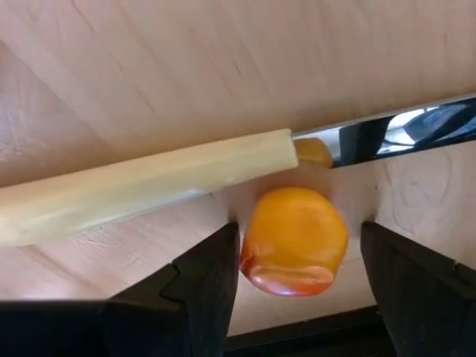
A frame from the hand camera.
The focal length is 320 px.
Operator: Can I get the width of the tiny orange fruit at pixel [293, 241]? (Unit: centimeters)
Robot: roughly 2.8 centimeters
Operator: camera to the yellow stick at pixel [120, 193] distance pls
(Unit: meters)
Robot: Estimated at 0.079 meters.
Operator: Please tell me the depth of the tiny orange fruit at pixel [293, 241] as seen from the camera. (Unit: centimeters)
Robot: Around 8.7 centimeters.
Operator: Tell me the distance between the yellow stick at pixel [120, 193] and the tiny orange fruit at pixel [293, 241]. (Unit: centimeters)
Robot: That's roughly 4.6 centimeters.
